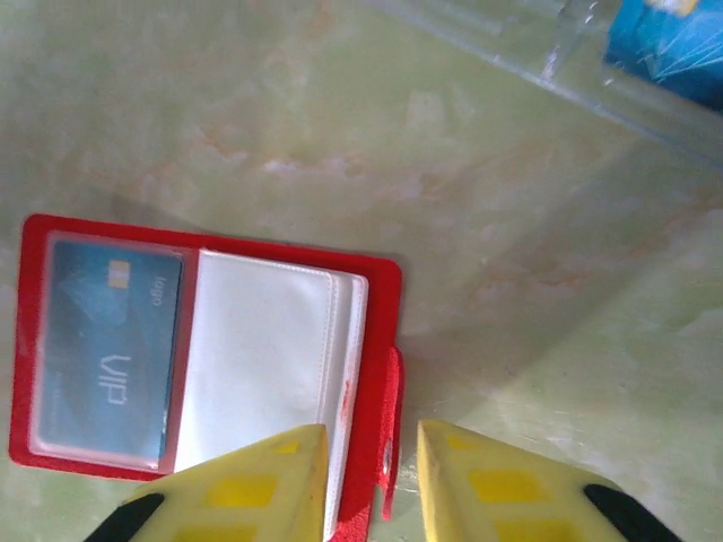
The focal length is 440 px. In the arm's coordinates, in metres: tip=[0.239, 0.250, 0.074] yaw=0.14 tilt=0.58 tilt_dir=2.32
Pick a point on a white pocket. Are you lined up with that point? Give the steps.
White pocket: pixel (266, 344)
Where the gripper would land: (436, 382)
Gap right in the image ≈ -0.064 m
Gap up in the image ≈ 0.012 m
Image right, in the arm's axes = (cos(yaw), sin(yaw)) = (cos(0.14), sin(0.14)) = (0.990, 0.140)
Image up, in the arm's axes = (-sin(yaw), cos(yaw)) = (-0.140, 0.990)
Move = gap right × image right + gap up × image up = -0.064 × (0.990, 0.140) + 0.012 × (-0.140, 0.990) = (-0.065, 0.003) m
Target = tip + move = (0.239, 0.250) + (-0.065, 0.003) = (0.174, 0.253) m
Length of the move = √((-0.065)² + 0.003²) = 0.065 m
Lined up (within 0.02 m)? 0.065 ≥ 0.02, so no
